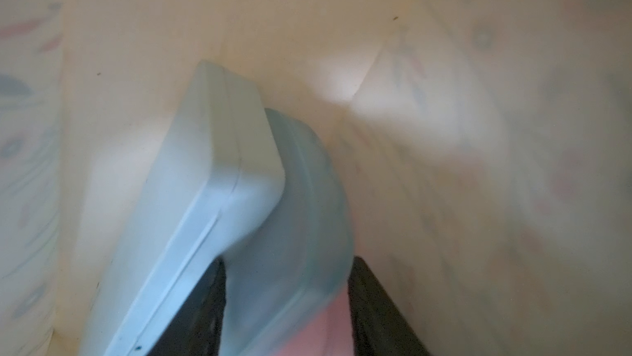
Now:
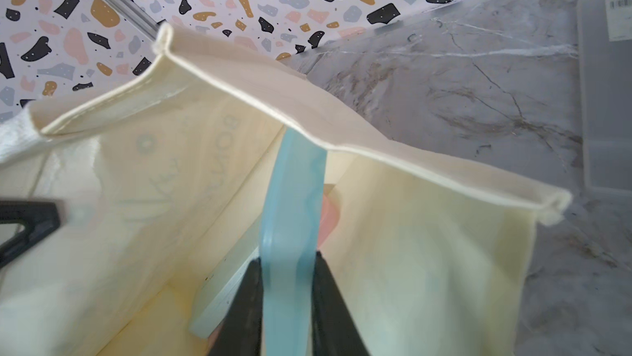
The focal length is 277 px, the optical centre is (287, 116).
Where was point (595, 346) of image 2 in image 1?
out of view
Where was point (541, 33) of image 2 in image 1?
out of view
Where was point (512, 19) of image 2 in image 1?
out of view
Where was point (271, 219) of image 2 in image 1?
moved
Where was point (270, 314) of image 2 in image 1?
moved
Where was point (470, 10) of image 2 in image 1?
out of view
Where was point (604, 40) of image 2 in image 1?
out of view
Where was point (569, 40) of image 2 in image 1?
out of view
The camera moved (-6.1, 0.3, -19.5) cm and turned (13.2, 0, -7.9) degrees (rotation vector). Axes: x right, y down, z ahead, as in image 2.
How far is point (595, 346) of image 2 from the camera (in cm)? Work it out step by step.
Match in image 1: out of view, so can't triangulate
Depth ≈ 19.8 cm
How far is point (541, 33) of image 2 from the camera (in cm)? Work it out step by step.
Match in image 1: out of view, so can't triangulate
Depth ≈ 33.4 cm
